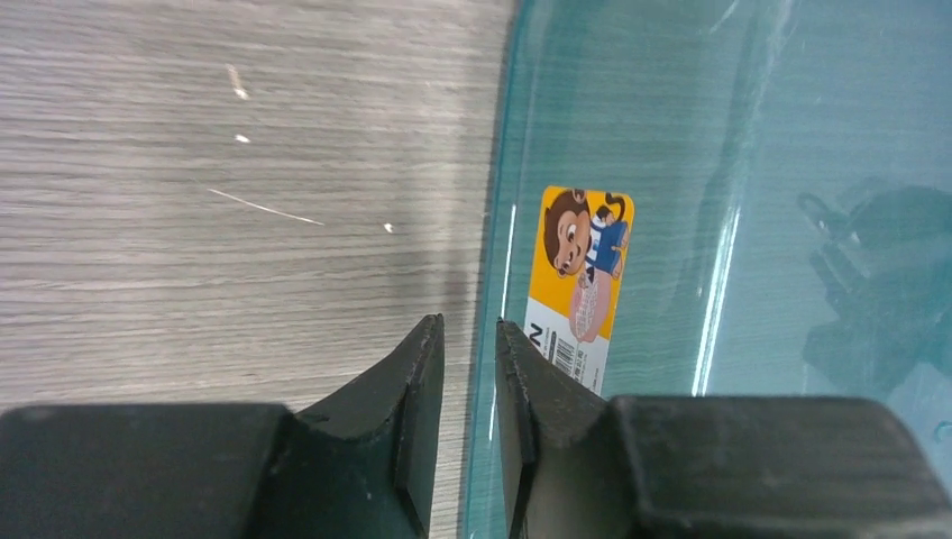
Question: After going 200 millimeters forward, am I still short of the teal plastic tub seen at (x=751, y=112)? Answer yes or no.
Answer: No

Question: Would a move to the left bring the gripper in line with the teal plastic tub? Answer yes or no.
Answer: No

